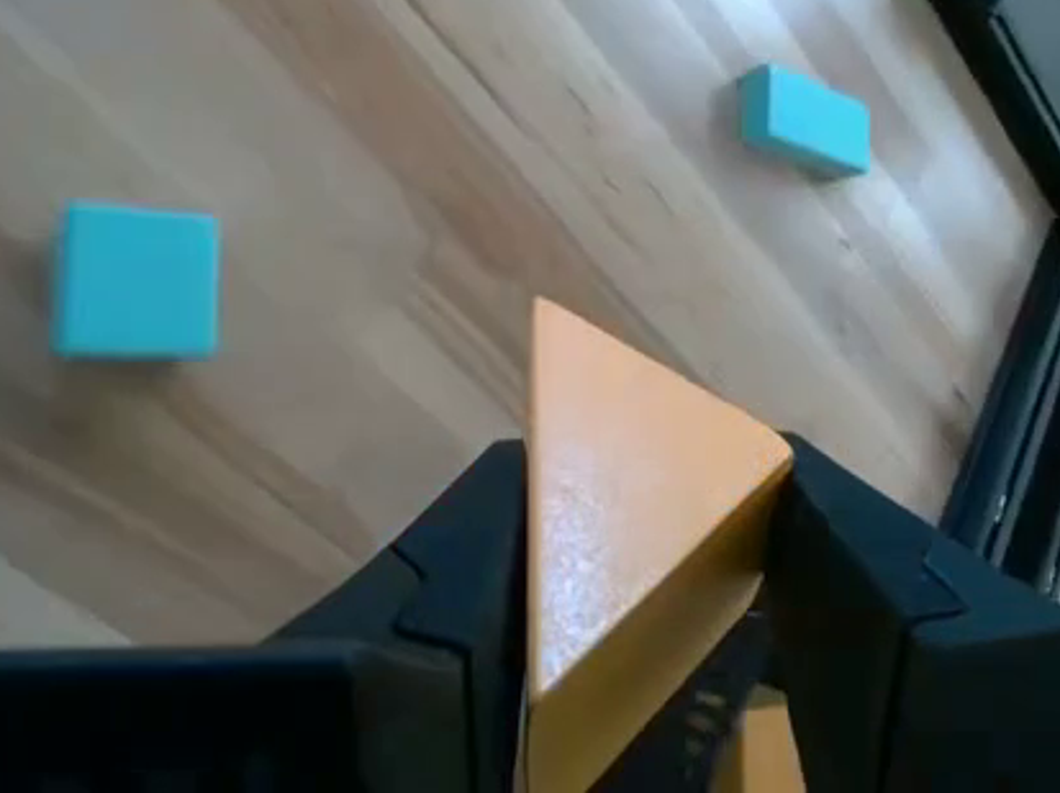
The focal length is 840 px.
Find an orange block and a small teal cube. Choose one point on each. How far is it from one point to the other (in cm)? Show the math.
Orange block: at (658, 470), depth ≈ 9.1 cm
Small teal cube: at (134, 309), depth ≈ 17.5 cm
Gap across the image ≈ 10.2 cm
Depth gap = 17.5 − 9.1 = 8.4 cm
Total distance = √(gap across the image² + depth gap²) = √(10.2² + 8.4²) = 13.2 cm
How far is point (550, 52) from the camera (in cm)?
27.9
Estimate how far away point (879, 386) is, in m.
0.367
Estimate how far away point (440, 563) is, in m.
0.072
